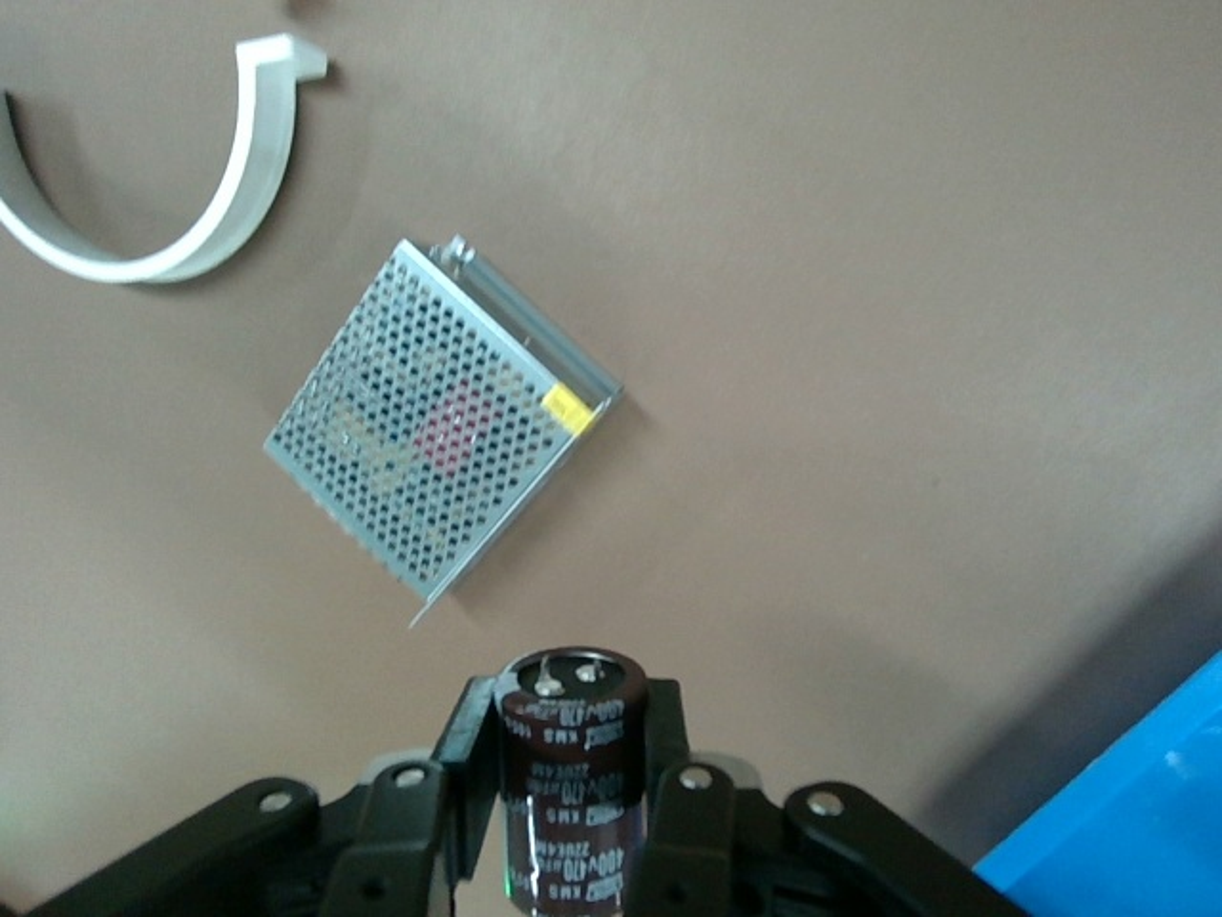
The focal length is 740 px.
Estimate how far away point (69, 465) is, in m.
0.39
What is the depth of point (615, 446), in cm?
31.4
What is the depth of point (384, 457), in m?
0.30
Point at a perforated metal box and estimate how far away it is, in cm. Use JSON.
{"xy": [447, 396], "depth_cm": 28.6}
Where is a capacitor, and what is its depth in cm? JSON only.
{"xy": [569, 705], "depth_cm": 13.2}
